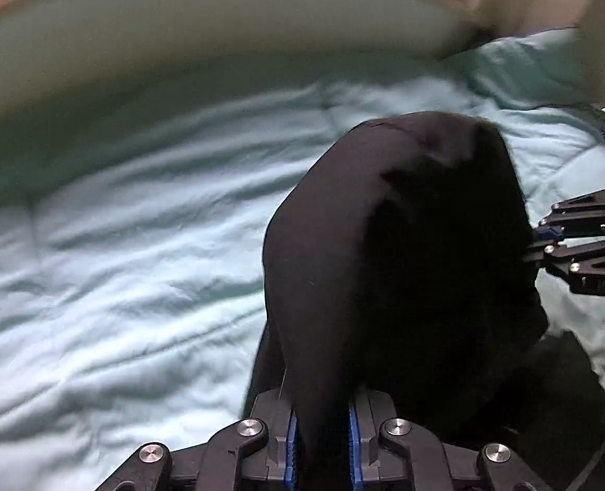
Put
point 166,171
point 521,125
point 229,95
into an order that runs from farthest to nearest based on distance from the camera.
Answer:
point 521,125, point 229,95, point 166,171

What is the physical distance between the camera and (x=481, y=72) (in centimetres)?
56.3

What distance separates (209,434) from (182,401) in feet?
0.107

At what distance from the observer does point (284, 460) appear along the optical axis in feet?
0.217

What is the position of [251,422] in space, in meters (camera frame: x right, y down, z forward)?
(-0.014, 0.046, 0.076)

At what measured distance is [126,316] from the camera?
0.783 feet

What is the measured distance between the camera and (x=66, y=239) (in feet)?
0.857

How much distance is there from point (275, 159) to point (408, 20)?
41.4 cm

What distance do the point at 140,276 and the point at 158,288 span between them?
0.83 inches

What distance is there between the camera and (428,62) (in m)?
0.550

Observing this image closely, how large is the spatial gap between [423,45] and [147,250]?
642 millimetres

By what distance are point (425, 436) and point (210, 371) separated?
8.05 inches

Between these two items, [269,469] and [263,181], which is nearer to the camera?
[269,469]

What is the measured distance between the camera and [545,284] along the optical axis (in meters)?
0.372

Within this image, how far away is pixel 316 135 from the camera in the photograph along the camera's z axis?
404mm

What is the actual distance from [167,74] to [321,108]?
0.214m

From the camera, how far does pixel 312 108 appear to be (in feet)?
1.346

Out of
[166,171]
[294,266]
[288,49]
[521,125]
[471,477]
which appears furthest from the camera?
[521,125]

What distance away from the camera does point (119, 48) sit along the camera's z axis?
0.300m

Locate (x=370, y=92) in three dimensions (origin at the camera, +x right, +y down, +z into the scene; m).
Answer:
(0.101, -0.241, 0.454)

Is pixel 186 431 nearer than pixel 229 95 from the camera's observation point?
Yes

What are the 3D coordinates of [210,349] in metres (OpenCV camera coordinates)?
(-0.076, 0.083, 0.246)

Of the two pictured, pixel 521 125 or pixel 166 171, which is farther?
pixel 521 125
